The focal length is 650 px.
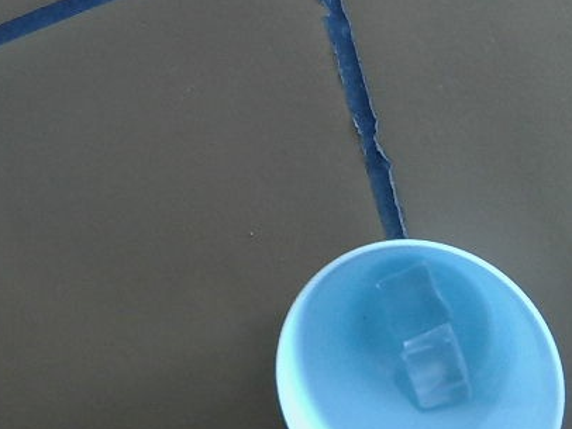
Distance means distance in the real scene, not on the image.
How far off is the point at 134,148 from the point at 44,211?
5.5 centimetres

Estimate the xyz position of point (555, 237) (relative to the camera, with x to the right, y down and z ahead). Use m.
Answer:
(0.101, 0.008, 0.252)

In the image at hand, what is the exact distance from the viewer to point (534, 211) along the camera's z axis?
254mm

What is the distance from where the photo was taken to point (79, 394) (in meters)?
0.30

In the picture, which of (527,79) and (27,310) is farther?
(27,310)

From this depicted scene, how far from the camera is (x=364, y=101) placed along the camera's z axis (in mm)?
267

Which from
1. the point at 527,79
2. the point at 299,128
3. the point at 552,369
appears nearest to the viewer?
the point at 552,369

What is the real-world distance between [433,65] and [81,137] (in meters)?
0.16

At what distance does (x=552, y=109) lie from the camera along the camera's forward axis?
0.25m

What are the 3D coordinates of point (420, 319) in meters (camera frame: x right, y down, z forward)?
(0.051, 0.040, 0.257)

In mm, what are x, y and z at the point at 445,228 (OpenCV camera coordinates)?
(63, 5, 261)

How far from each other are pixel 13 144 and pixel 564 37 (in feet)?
0.81

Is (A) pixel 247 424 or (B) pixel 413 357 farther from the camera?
(A) pixel 247 424

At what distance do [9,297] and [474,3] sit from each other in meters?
0.25

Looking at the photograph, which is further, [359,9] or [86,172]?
[86,172]

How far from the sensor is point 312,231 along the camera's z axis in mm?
274

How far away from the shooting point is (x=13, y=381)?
0.31 meters

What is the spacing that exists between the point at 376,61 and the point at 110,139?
0.12 m

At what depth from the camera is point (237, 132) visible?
0.918 ft

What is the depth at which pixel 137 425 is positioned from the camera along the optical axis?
29.6 centimetres

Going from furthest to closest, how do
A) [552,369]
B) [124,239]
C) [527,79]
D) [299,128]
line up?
1. [124,239]
2. [299,128]
3. [527,79]
4. [552,369]

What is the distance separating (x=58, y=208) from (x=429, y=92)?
0.17 meters

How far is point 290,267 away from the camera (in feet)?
0.91
